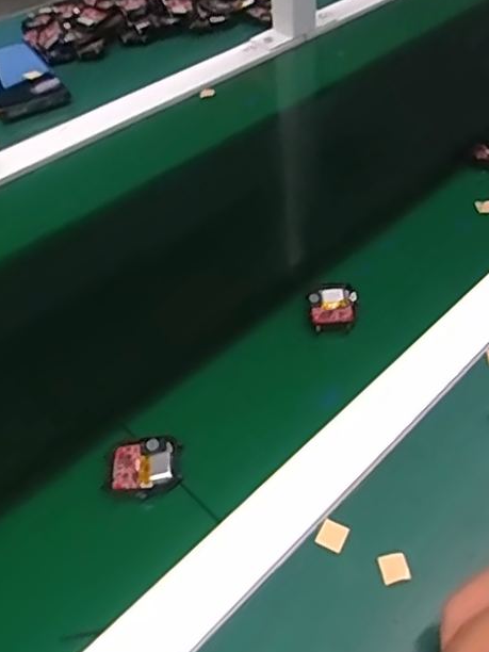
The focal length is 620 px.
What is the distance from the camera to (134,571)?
38.84 inches

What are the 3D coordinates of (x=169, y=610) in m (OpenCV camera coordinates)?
(-0.097, 0.394, 0.883)

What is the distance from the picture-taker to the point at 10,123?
68.3cm

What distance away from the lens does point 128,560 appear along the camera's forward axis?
97.5 centimetres

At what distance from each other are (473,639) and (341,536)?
0.342 ft

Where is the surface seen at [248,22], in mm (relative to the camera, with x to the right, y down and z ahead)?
(10, -396, 804)

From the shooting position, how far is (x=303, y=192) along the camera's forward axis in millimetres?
992

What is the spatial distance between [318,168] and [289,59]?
0.203 metres

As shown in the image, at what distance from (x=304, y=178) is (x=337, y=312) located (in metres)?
0.559

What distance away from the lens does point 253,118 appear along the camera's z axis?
0.835 m

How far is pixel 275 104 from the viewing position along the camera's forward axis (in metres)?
0.854

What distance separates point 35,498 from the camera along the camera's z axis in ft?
3.339

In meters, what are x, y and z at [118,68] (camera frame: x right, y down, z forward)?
(-0.146, -0.310, 0.762)

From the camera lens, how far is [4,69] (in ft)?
2.397

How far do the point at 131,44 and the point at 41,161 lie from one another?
256 mm

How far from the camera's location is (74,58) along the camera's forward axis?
2.501 ft
